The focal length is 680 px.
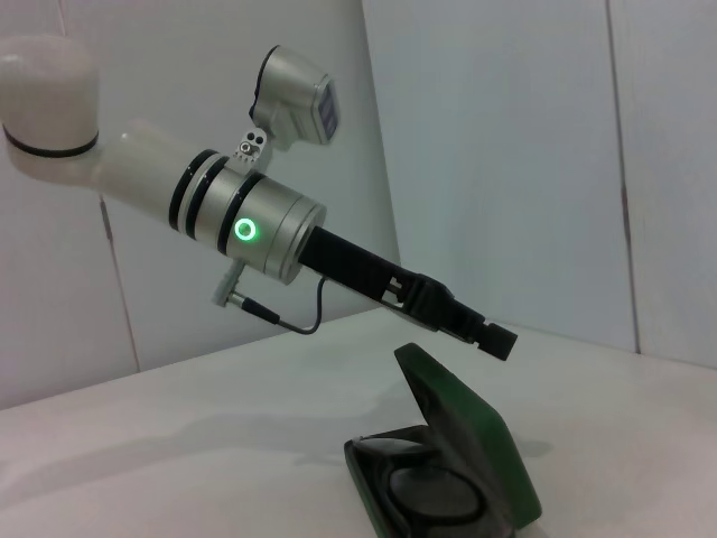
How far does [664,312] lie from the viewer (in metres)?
0.590

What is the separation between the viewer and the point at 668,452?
1.493ft

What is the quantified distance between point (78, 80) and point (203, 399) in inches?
14.92

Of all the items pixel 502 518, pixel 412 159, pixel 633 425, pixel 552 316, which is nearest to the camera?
pixel 502 518

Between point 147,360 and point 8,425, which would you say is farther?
point 147,360

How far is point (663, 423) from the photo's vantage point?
49.6 centimetres

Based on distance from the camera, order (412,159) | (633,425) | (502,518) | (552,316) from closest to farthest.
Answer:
(502,518) → (633,425) → (552,316) → (412,159)

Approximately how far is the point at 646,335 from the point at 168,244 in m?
0.535

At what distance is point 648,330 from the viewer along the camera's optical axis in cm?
61.1

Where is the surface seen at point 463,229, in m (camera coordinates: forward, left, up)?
(0.820, -0.118, 0.051)

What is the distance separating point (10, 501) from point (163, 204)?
0.275 metres

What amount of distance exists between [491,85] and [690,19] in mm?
237

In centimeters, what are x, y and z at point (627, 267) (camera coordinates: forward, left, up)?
(61.3, -23.5, 0.3)

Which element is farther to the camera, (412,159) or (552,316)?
(412,159)

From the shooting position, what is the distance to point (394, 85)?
881mm

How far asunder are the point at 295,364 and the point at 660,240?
394mm

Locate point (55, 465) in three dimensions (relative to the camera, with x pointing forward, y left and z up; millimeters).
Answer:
(563, 255, -160)

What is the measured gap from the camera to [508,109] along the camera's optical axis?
2.309 ft

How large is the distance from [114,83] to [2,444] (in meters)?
0.396

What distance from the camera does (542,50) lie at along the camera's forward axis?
645mm

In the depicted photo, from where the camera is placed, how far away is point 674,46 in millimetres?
525

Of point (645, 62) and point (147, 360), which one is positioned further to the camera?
point (147, 360)

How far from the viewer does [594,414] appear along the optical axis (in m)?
0.526
